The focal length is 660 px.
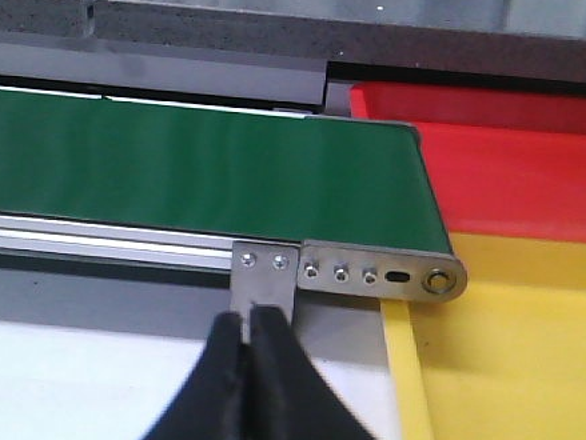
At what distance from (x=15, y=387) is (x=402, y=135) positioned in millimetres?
277

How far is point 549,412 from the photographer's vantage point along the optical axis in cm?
33.7

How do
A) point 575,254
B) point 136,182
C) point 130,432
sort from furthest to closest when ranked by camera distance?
point 575,254
point 136,182
point 130,432

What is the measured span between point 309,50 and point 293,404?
0.537 metres

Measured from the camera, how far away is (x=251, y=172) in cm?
37.9

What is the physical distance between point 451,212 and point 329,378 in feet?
0.656

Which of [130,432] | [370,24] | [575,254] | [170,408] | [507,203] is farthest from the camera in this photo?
[370,24]

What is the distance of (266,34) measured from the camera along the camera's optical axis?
1.913 ft

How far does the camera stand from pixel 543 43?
1.914 ft

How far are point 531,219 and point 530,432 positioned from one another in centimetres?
20.9

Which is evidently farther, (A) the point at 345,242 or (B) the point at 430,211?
(B) the point at 430,211

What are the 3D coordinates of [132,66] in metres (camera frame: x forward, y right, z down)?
(0.622, -0.155, -0.149)

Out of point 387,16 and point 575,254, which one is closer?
point 575,254

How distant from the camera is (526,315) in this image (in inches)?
15.69

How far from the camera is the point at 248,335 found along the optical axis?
0.347 feet

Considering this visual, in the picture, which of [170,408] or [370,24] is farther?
[370,24]

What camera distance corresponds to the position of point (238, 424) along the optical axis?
8.1 centimetres

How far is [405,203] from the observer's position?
14.30 inches

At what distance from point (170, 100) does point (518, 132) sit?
0.335m

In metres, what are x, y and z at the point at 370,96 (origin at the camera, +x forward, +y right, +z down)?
(0.622, 0.073, -0.116)

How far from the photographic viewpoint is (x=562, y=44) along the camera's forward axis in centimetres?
58.4

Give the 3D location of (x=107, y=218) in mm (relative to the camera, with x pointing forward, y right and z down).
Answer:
(325, -93, -1)

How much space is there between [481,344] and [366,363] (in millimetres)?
66
